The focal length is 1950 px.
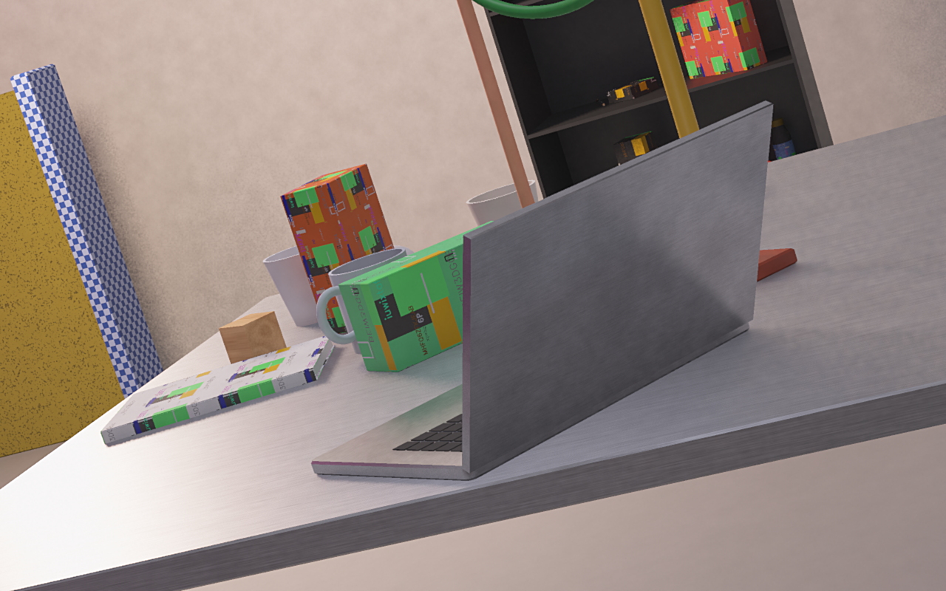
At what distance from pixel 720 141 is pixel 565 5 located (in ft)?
1.460

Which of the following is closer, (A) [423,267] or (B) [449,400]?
(B) [449,400]

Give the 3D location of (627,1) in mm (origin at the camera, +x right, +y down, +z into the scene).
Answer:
(344, -655, 4325)

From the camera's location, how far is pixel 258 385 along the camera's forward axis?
1957 mm

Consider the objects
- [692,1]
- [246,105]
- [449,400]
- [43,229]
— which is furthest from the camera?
[246,105]

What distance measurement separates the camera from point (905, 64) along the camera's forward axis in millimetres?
5260

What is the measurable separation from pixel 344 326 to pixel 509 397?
777mm

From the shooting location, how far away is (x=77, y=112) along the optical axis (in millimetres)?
5817

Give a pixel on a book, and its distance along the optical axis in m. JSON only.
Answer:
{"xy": [219, 388], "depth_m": 1.997}

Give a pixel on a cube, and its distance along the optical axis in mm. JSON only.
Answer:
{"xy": [252, 336], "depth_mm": 2142}

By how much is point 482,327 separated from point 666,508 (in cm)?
192.0

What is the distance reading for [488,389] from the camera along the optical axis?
138.7 cm

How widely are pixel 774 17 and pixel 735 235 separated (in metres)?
2.830

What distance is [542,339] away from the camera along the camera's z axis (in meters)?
1.407

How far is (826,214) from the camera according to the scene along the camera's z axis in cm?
196.2

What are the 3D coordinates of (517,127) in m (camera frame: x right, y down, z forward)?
(0.127, -0.478, 5.536)

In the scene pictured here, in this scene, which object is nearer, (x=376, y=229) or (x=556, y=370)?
(x=556, y=370)

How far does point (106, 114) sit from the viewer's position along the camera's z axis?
579.9 centimetres

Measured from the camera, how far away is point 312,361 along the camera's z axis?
198.4 centimetres
